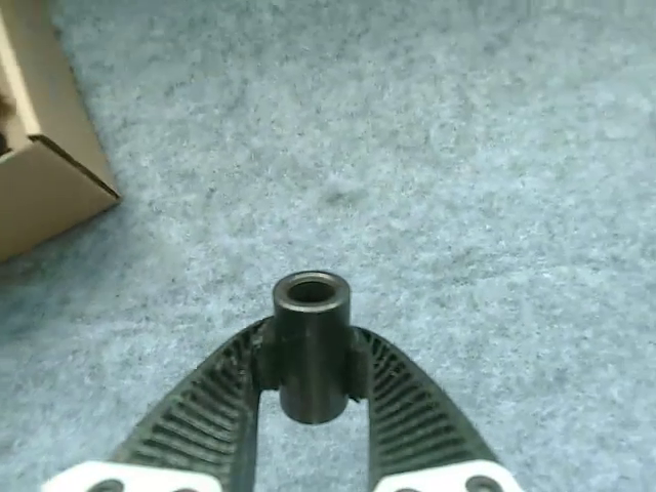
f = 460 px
From where the camera stands, is the spot at column 488, row 365 or the dark sleeve at column 311, row 308 closer?
Answer: the dark sleeve at column 311, row 308
How distant is the spot at column 488, row 365 from the dark sleeve at column 311, row 308 (meters)?
Answer: around 0.091 meters
Give the depth of the spot at column 544, row 468 relative to the camera. (Unit: meters)
Answer: around 0.152 meters
How far is the spot at column 139, row 226 from me, looking through this camera (meters)?
Answer: around 0.189 meters
Find the distance between the spot at column 167, row 129 and the camera. (Unit: meters)
Answer: around 0.201 meters
Tell me how far into the scene the spot at column 27, row 16 sits, measured from the camera. (Unit: meters)
Answer: around 0.187 meters
What's the distance from my viewpoint to the spot at column 457, row 133 (meters)?
Answer: around 0.189 meters
